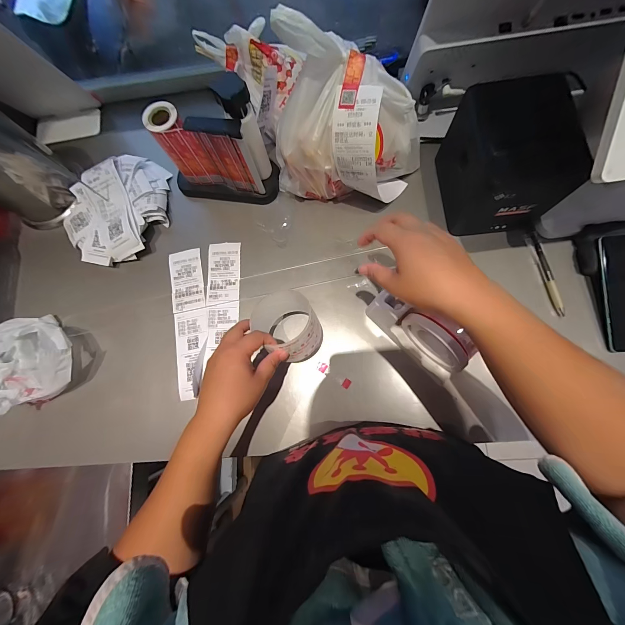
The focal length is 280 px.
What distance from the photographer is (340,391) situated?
416 mm

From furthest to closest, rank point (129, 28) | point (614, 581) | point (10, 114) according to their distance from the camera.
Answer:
point (129, 28) > point (10, 114) > point (614, 581)

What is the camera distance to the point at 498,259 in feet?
1.457

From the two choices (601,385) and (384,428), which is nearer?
(601,385)

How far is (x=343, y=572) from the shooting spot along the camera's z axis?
15.5 cm

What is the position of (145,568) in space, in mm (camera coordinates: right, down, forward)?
(-107, 164, 179)

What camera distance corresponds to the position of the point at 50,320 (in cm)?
46.2

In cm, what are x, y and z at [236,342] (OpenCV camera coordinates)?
(-8.4, 3.4, 31.1)

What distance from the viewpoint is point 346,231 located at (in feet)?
1.539

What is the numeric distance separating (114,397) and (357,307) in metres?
0.435

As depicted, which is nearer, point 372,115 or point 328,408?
point 372,115

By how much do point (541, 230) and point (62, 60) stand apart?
7.786 ft

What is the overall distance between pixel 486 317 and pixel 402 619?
0.192 meters

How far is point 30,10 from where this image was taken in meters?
1.284

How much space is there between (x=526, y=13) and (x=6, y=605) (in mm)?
1126

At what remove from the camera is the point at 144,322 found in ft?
1.664

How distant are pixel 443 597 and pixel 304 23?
0.455 meters

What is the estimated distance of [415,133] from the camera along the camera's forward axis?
1.341 ft

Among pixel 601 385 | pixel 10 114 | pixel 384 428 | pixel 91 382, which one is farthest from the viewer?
pixel 10 114

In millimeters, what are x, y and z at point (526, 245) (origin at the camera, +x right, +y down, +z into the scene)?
(329, -104, 431)

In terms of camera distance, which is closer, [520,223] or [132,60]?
[520,223]

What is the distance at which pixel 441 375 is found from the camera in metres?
0.382

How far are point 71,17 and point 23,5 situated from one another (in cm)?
23.4
